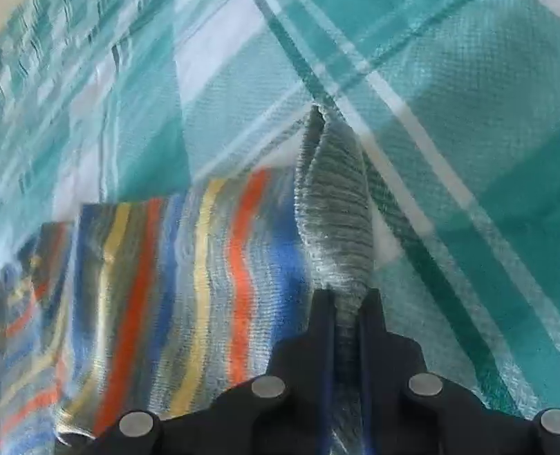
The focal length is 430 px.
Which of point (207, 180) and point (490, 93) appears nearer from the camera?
point (490, 93)

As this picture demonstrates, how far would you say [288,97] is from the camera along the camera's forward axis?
19.6 cm

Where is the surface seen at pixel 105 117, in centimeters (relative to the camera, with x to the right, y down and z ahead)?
(-16.5, -9.7, 36.4)

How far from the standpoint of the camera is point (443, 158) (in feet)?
0.439

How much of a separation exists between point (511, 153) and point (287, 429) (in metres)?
0.106

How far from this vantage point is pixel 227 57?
0.827 ft

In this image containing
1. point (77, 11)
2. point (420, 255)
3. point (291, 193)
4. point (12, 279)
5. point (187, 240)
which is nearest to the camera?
point (420, 255)

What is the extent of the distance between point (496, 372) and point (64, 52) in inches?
44.31

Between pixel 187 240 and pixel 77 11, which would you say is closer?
pixel 187 240

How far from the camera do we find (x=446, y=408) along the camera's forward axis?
6.8 centimetres

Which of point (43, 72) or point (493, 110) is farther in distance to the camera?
point (43, 72)

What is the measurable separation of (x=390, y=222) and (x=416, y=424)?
7.9 cm

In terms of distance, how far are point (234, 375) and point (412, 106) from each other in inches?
4.84

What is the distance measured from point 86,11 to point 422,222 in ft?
3.798

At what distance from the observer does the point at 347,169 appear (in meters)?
0.137

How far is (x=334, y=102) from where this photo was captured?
0.577ft

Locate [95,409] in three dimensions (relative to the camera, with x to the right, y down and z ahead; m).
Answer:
(-0.095, 0.092, 0.186)

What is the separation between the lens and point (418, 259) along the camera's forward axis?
0.127 meters

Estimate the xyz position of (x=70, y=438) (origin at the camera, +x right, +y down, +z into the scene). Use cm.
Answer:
(-11.5, 11.2, 18.7)

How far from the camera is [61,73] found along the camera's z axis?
0.799 m

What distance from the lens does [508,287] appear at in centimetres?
10.7

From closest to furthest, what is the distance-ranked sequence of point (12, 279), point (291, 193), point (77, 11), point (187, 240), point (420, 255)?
point (420, 255) → point (291, 193) → point (187, 240) → point (12, 279) → point (77, 11)
